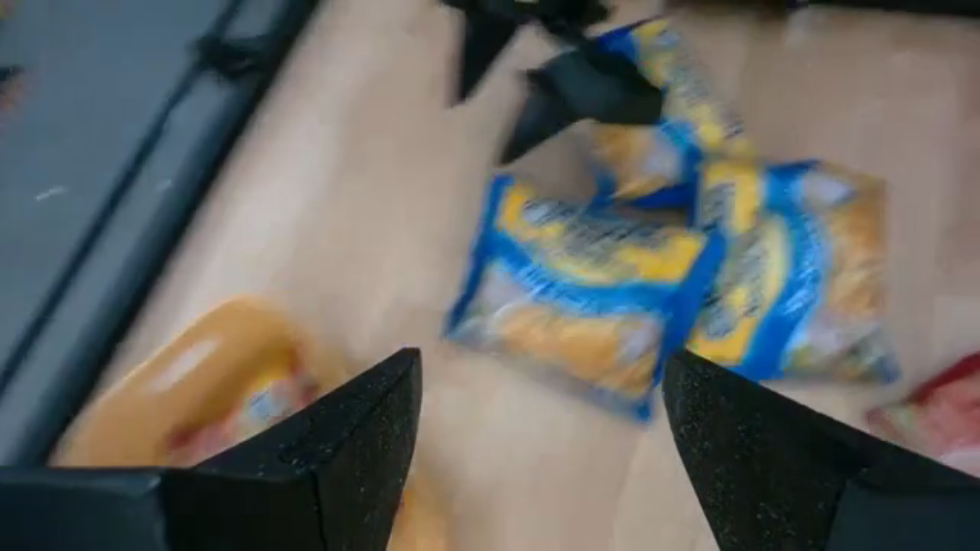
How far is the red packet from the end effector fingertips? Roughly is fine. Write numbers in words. Twenty-six centimetres
